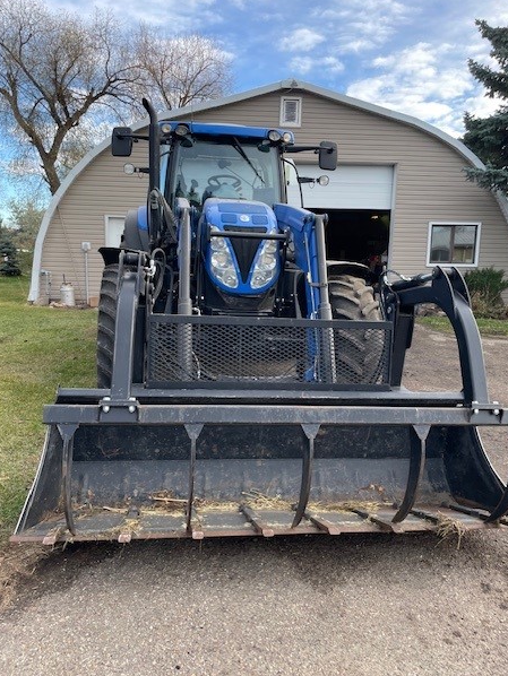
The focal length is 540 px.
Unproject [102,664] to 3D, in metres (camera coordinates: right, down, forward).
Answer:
(-0.57, 1.23, 2.07)

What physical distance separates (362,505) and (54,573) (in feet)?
5.28

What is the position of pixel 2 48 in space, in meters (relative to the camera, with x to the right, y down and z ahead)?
(-10.22, -11.81, 22.17)

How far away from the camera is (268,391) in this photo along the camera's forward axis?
2877 millimetres

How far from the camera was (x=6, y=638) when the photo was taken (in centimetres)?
218

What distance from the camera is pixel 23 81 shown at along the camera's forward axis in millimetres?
22502

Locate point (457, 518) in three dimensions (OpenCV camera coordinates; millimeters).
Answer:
(1060, 938, 2832)

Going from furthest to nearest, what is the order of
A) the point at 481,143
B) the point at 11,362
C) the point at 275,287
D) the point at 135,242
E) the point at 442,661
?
the point at 481,143 > the point at 11,362 > the point at 135,242 > the point at 275,287 > the point at 442,661

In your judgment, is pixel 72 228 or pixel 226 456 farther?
pixel 72 228

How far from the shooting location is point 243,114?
12.9 metres

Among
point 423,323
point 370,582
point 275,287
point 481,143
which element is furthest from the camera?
point 481,143

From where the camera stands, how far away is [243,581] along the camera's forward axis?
2619 mm

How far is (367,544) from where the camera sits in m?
2.97

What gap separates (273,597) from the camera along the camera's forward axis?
2.51 meters

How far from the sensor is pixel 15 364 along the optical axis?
22.4ft

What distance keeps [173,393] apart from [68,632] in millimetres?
1119

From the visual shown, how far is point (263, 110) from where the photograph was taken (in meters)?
12.9

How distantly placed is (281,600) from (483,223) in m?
12.9

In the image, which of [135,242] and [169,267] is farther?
[135,242]

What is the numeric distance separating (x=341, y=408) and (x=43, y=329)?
8303mm

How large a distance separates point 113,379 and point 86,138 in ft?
79.9

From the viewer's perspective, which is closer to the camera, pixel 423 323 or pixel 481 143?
pixel 423 323

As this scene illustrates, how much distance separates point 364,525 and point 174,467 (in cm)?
107
